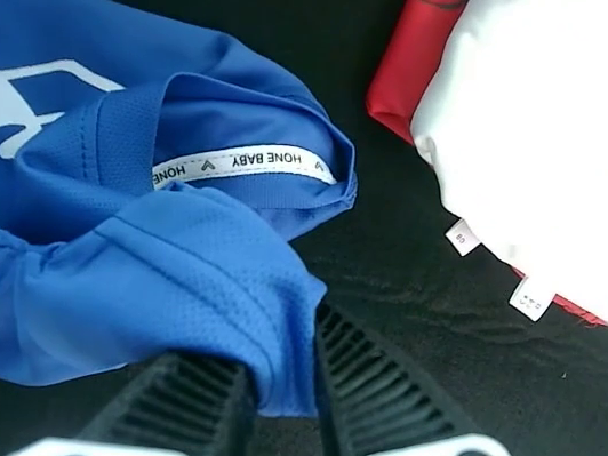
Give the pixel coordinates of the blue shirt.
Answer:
[119,249]

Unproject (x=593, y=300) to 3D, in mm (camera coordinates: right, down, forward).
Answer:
(121, 30, 211)

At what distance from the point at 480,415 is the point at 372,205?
4.52 inches

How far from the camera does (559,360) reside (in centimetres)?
25.4

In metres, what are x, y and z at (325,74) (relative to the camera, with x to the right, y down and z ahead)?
(0.010, -0.072, 0.243)

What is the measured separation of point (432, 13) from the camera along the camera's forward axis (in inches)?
9.04

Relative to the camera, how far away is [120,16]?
202 millimetres

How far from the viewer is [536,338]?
253 millimetres

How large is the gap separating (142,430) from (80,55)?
0.532 feet

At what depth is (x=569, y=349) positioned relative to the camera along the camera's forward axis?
255mm

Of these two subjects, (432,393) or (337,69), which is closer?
(432,393)

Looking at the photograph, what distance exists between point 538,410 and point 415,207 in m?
0.118

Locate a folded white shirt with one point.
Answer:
[564,124]

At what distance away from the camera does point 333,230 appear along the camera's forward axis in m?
0.241

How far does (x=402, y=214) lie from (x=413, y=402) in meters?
0.161

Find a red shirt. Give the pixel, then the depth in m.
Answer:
[404,55], 0.229 m

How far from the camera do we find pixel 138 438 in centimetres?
8.5

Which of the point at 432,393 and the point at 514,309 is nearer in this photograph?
the point at 432,393

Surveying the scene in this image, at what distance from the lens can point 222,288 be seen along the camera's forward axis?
0.109 m
